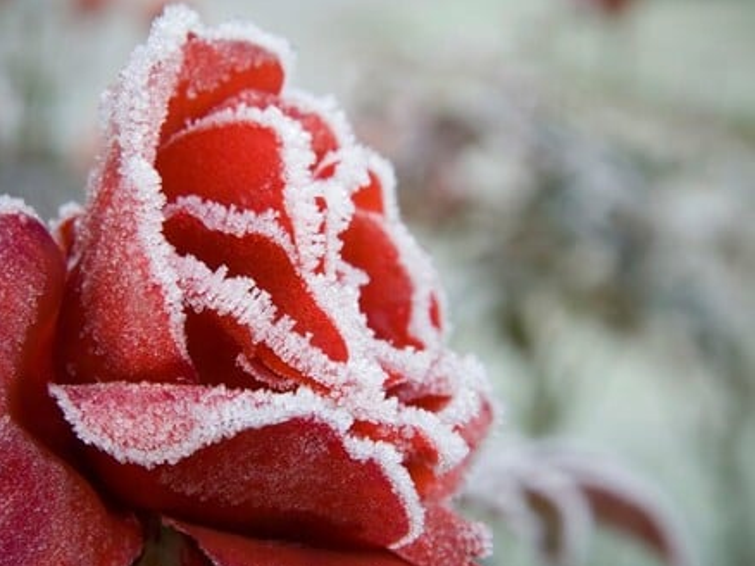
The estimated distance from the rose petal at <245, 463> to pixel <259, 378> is 0.5 inches.
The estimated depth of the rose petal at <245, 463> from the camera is 9.2 inches.
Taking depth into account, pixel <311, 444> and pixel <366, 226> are 1.9 inches apart.
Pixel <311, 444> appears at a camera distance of 9.2 inches.
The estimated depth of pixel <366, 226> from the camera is 10.7 inches.
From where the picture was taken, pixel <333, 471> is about 9.3 inches away.
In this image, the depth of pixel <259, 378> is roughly 9.5 inches.
